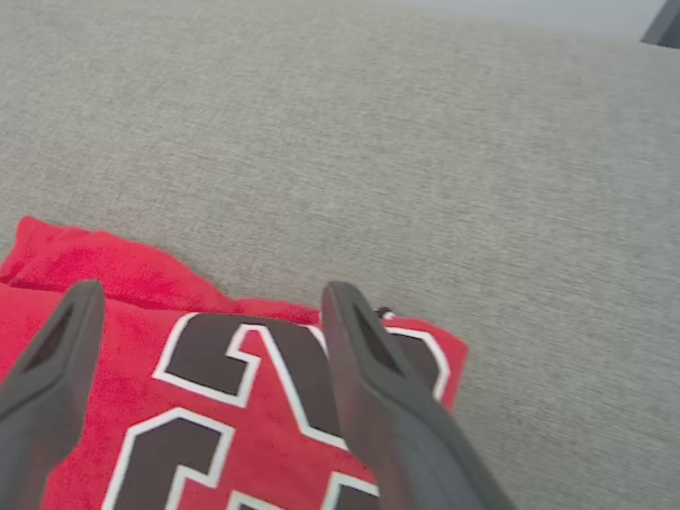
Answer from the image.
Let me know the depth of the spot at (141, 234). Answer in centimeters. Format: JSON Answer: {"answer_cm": 23.6}
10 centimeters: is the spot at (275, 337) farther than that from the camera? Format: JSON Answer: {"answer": true}
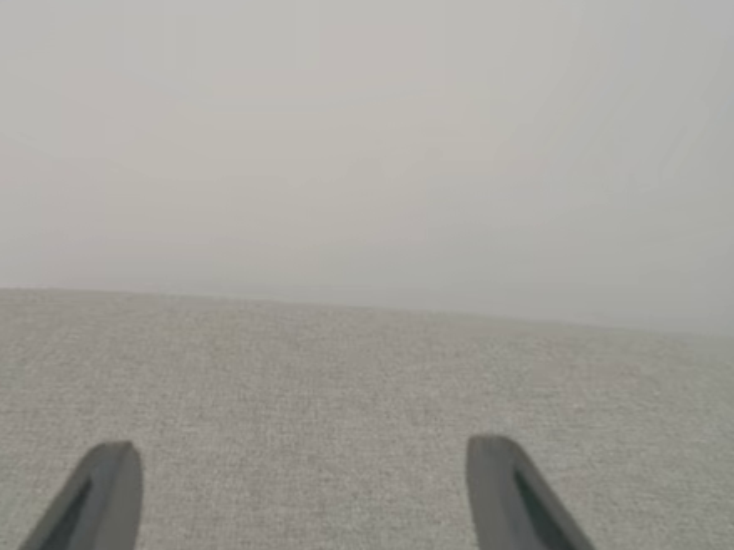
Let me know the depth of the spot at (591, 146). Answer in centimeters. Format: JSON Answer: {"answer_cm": 66.2}
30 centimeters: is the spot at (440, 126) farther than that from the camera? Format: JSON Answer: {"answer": true}
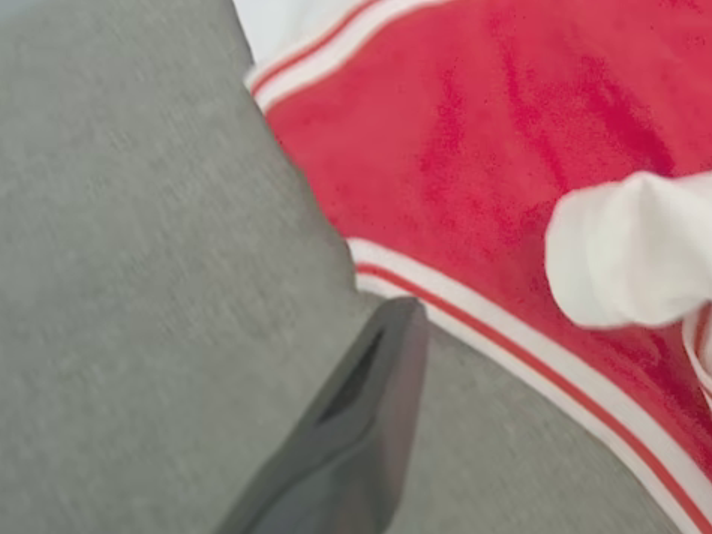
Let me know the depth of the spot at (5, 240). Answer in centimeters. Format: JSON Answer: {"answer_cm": 28.1}
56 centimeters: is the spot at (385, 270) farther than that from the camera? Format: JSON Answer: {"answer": false}
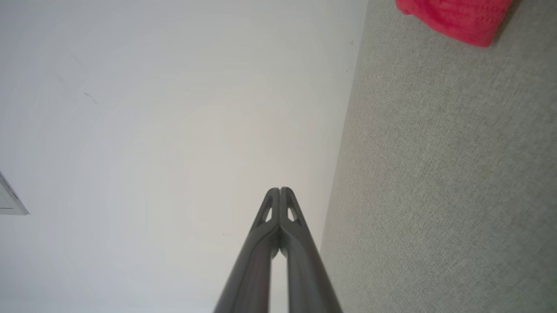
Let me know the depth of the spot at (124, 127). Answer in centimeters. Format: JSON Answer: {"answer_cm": 47.2}
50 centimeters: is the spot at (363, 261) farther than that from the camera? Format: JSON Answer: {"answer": false}
